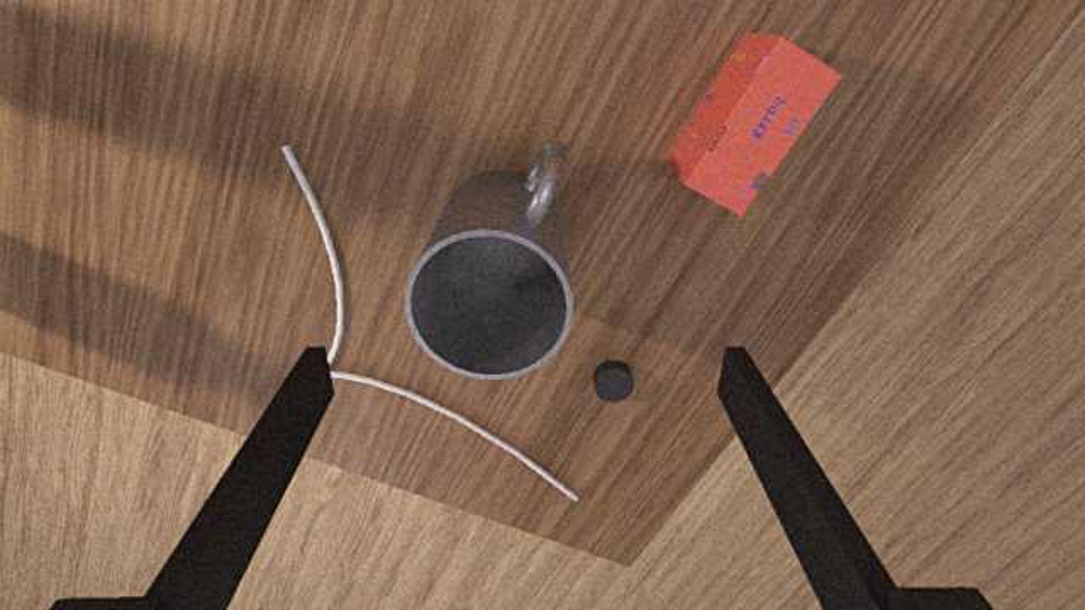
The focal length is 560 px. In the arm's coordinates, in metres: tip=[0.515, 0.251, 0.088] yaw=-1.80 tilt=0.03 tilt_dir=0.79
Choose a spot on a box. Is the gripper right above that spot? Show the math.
Box: pixel (750, 119)
Where the gripper would land: (534, 219)
Offset right in the image ≈ 0.107 m
Offset up in the image ≈ 0.041 m
Image right, in the arm's axes = (cos(yaw), sin(yaw)) = (cos(-1.80), sin(-1.80)) = (-0.227, -0.974)
Image up, in the arm's axes = (-sin(yaw), cos(yaw)) = (0.974, -0.227)
Move = offset right × image right + offset up × image up = 0.107 × (-0.227, -0.974) + 0.041 × (0.974, -0.227) = (0.016, -0.114) m
Goal = tip + move = (0.515, 0.251) + (0.016, -0.114) = (0.531, 0.137) m
Distance to move = √(0.016² + (-0.114)²) = 0.115 m
Lined up (within 0.02 m)? 0.115 ≥ 0.02, so no
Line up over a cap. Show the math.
Cap: pixel (612, 380)
Where the gripper would land: (534, 219)
Offset right in the image ≈ 0.056 m
Offset up in the image ≈ -0.148 m
Image right, in the arm's axes = (cos(yaw), sin(yaw)) = (cos(-1.80), sin(-1.80)) = (-0.227, -0.974)
Image up, in the arm's axes = (-sin(yaw), cos(yaw)) = (0.974, -0.227)
Move = offset right × image right + offset up × image up = 0.056 × (-0.227, -0.974) + (-0.148) × (0.974, -0.227) = (-0.157, -0.021) m
Goal = tip + move = (0.515, 0.251) + (-0.157, -0.021) = (0.358, 0.230) m
Distance to move = √((-0.157)² + (-0.021)²) = 0.158 m
Already lined up (within 0.02 m)? 0.158 ≥ 0.02, so no
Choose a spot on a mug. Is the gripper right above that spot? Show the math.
Mug: pixel (495, 282)
Where the gripper would land: (534, 219)
Offset right in the image ≈ -0.028 m
Offset up in the image ≈ -0.075 m
Image right, in the arm's axes = (cos(yaw), sin(yaw)) = (cos(-1.80), sin(-1.80)) = (-0.227, -0.974)
Image up, in the arm's axes = (-sin(yaw), cos(yaw)) = (0.974, -0.227)
Move = offset right × image right + offset up × image up = -0.028 × (-0.227, -0.974) + (-0.075) × (0.974, -0.227) = (-0.067, 0.044) m
Goal = tip + move = (0.515, 0.251) + (-0.067, 0.044) = (0.448, 0.295) m
Distance to move = √((-0.067)² + 0.044²) = 0.080 m
Lined up (within 0.02 m)? 0.080 ≥ 0.02, so no
